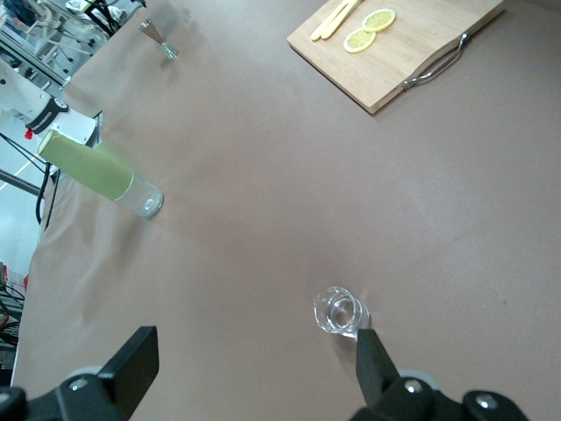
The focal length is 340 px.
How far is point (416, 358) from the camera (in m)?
0.35
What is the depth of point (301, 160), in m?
0.56
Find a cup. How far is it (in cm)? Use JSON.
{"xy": [342, 315], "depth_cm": 41.2}
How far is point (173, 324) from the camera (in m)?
0.55
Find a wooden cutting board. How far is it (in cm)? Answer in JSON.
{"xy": [427, 28], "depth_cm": 53.0}
